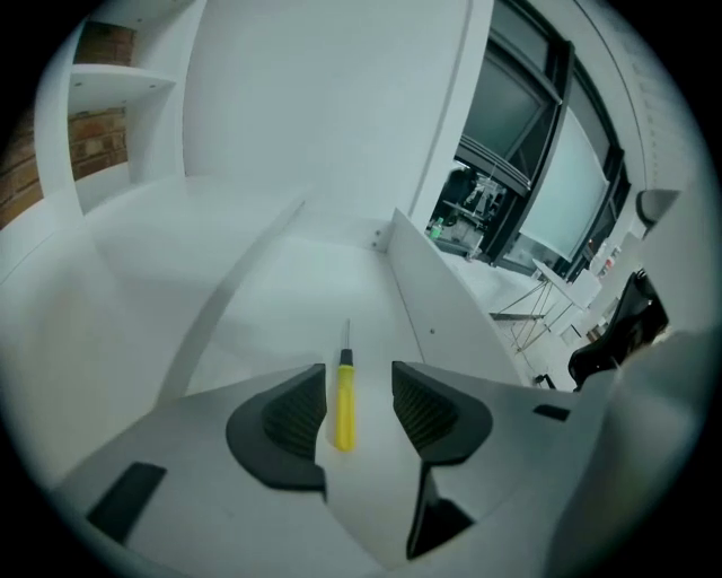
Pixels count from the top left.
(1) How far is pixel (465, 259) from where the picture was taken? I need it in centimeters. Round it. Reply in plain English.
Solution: Looking through the camera, pixel (465, 259) is about 114 centimeters away.
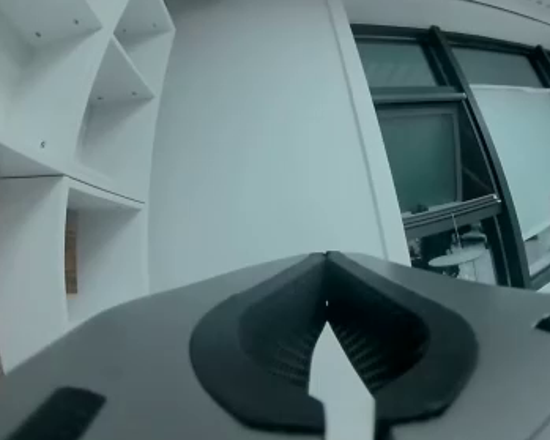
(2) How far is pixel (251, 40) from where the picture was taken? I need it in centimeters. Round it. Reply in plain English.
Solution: Looking through the camera, pixel (251, 40) is about 97 centimeters away.
